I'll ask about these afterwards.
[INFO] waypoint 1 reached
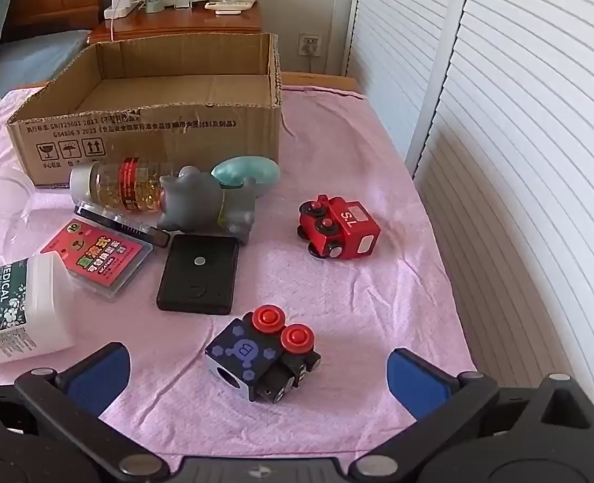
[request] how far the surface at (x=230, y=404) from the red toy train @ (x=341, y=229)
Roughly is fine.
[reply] 6 in
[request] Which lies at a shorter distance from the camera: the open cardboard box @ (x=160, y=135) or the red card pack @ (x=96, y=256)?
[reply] the red card pack
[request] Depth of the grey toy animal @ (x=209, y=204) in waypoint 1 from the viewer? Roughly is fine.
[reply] 11 in
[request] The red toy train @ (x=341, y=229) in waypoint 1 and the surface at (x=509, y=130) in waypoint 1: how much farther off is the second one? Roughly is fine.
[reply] 7 in
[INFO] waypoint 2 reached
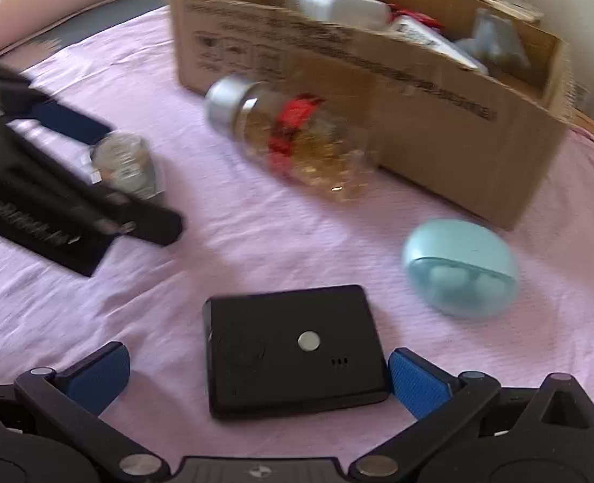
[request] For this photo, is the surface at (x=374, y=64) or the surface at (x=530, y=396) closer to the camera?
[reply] the surface at (x=530, y=396)
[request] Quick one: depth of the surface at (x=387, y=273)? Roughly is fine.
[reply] 7 in
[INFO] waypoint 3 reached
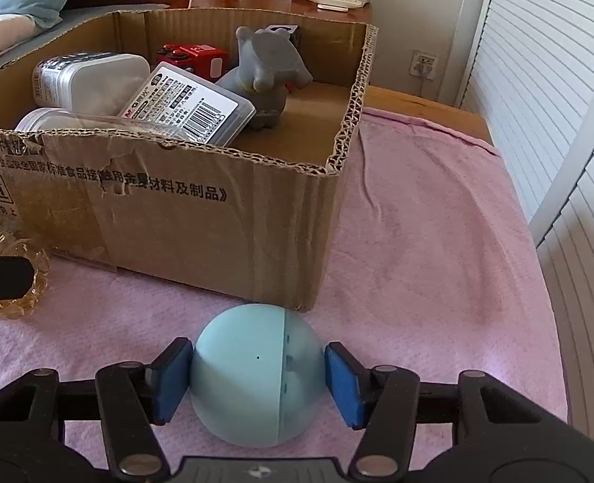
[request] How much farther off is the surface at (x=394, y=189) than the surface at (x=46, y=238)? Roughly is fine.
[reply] 3 in
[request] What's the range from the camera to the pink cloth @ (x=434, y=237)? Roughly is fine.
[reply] 9 in
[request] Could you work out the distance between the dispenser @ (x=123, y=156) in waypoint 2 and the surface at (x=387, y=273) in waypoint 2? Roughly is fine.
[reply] 6 in
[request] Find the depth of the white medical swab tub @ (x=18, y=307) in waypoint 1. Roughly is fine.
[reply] 8 in
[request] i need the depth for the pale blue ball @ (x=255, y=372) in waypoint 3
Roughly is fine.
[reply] 5 in
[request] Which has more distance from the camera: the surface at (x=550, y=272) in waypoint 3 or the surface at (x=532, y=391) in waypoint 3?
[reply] the surface at (x=550, y=272) in waypoint 3
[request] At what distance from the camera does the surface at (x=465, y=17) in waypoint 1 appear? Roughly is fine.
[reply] 21 in
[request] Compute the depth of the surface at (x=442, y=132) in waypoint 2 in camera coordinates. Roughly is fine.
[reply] 7 in
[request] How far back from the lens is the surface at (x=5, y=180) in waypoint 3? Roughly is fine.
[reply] 6 in
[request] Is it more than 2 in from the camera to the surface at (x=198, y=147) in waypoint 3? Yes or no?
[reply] yes
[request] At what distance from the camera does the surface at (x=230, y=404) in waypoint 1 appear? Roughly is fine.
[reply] 9 in
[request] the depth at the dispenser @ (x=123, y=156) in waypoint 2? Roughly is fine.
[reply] 8 in
